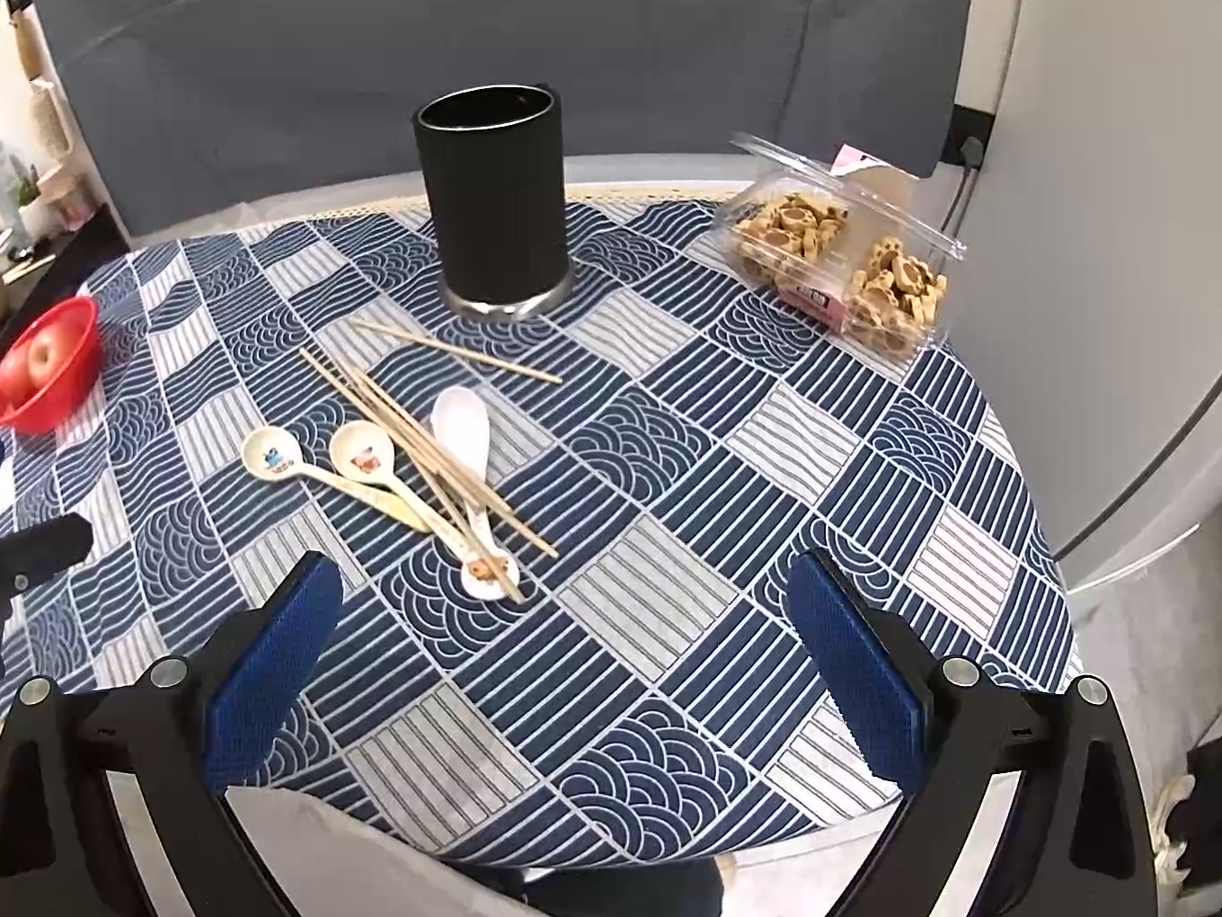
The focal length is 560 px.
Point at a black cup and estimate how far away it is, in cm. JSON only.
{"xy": [491, 146], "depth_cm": 32.8}
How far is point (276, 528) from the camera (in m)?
0.320
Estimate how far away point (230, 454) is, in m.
0.361
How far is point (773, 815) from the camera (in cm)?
19.9
